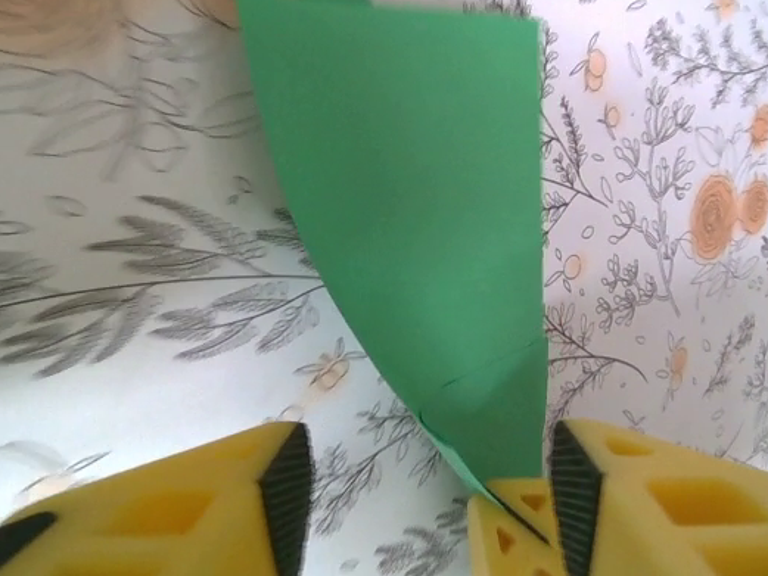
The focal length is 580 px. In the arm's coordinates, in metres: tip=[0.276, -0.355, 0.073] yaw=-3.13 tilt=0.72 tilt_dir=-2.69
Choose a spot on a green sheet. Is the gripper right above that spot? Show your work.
Green sheet: at (401, 112)
Spot straight below the gripper: (280, 348)
Offset right in the image ~ 0.034 m
Offset up in the image ~ 0.057 m
Image right, in the arm's axes = (cos(yaw), sin(yaw)) = (cos(-3.13), sin(-3.13)) = (-1.000, -0.012)
Image up, in the arm's axes = (-sin(yaw), cos(yaw)) = (0.012, -1.000)
Move = offset right * image right + offset up * image up = 0.034 * (-1.000, -0.012) + 0.057 * (0.012, -1.000) = (-0.033, -0.057) m
Goal = tip + move = (0.276, -0.355) + (-0.033, -0.057) = (0.243, -0.412) m
Distance to move = sqrt((-0.033)**2 + (-0.057)**2) = 0.066 m
Lined up (within 0.02 m)? 0.066 >= 0.02, so no
